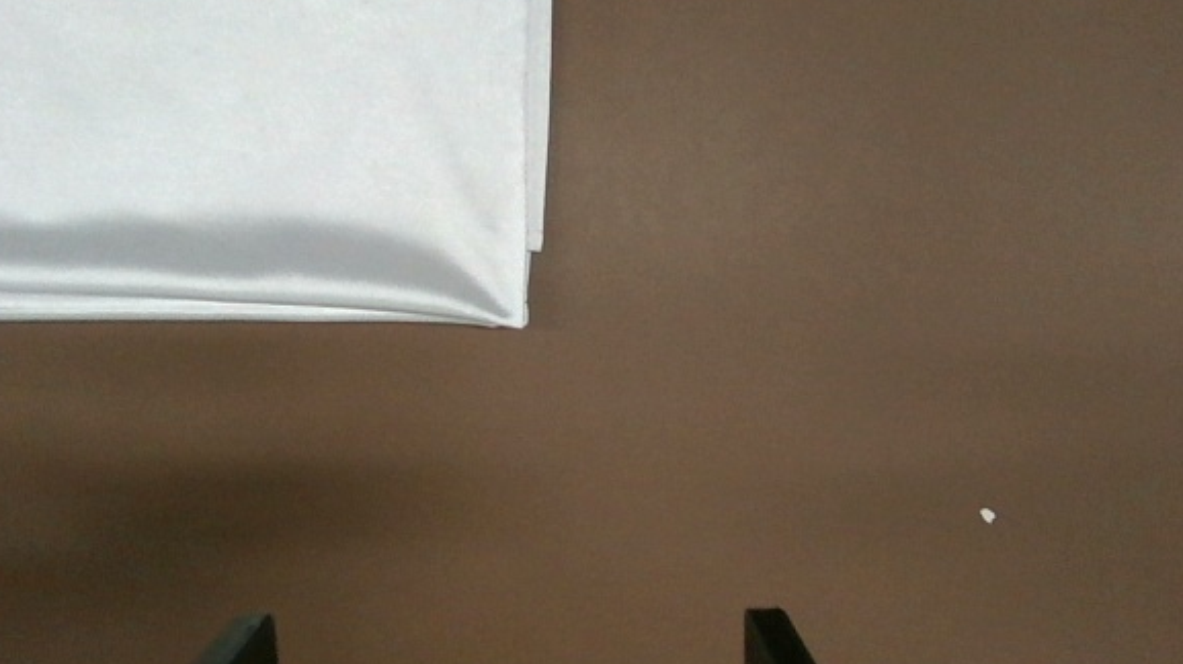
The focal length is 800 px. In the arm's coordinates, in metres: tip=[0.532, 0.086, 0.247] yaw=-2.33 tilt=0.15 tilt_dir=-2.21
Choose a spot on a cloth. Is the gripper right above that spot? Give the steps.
Cloth: pixel (226, 78)
Spot straight below the gripper: (468, 404)
Offset right in the image ~ -0.108 m
Offset up in the image ~ 0.159 m
Image right, in the arm's axes = (cos(yaw), sin(yaw)) = (cos(-2.33), sin(-2.33)) = (-0.688, -0.725)
Image up, in the arm's axes = (-sin(yaw), cos(yaw)) = (0.725, -0.688)
Move = offset right * image right + offset up * image up = -0.108 * (-0.688, -0.725) + 0.159 * (0.725, -0.688) = (0.190, -0.031) m
Goal = tip + move = (0.532, 0.086) + (0.190, -0.031) = (0.722, 0.055) m
Length of the move = sqrt(0.190**2 + (-0.031)**2) = 0.193 m
Lined up (within 0.02 m)? 0.193 >= 0.02, so no
